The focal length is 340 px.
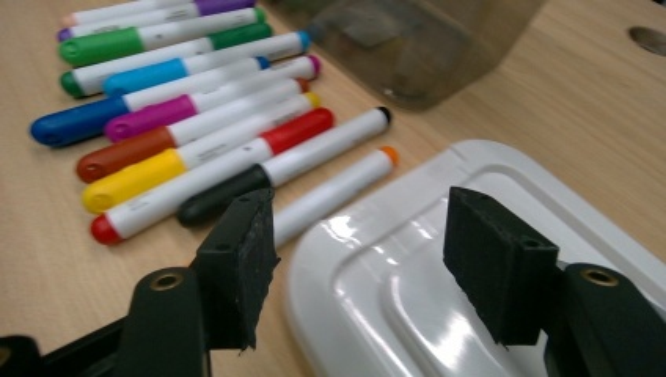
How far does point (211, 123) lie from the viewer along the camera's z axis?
19.3 cm

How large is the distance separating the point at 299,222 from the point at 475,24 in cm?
13.5

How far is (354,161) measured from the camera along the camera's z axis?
0.669 feet

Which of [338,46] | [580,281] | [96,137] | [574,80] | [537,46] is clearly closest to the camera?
[580,281]

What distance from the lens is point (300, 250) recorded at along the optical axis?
0.160 meters

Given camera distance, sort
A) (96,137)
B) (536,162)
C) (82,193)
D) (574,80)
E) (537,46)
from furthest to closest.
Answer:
(537,46) > (574,80) > (536,162) > (96,137) > (82,193)

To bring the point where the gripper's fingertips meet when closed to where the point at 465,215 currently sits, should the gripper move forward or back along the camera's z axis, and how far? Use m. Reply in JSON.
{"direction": "back", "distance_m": 0.024}

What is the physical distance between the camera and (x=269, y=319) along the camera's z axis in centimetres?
15.0

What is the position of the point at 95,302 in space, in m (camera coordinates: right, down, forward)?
(-0.102, 0.049, 0.145)

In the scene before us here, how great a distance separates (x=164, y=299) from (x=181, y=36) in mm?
224

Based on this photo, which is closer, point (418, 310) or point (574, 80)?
point (418, 310)

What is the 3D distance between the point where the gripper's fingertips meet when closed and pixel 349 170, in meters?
0.076

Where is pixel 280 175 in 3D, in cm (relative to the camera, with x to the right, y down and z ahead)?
(-2.7, -0.7, 18.1)

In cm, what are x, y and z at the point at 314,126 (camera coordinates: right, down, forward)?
(-1.0, -3.7, 20.3)

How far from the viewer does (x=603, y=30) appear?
32.6cm

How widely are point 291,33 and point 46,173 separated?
17.2 centimetres

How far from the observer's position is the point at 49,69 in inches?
8.55

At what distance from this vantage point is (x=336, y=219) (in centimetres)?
17.6

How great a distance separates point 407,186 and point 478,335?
83mm

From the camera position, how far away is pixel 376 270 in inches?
6.58

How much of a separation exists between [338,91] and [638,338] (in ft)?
0.683

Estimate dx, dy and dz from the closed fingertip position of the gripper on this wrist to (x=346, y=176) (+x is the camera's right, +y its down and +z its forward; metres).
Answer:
(-0.001, -0.013, 0.072)

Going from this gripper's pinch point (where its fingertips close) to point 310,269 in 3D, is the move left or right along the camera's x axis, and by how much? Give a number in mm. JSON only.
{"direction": "left", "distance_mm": 19}

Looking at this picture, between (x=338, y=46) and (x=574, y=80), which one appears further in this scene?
(x=574, y=80)

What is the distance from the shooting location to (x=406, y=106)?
23.1 cm

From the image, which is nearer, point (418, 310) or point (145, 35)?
point (418, 310)

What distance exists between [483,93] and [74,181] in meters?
0.265
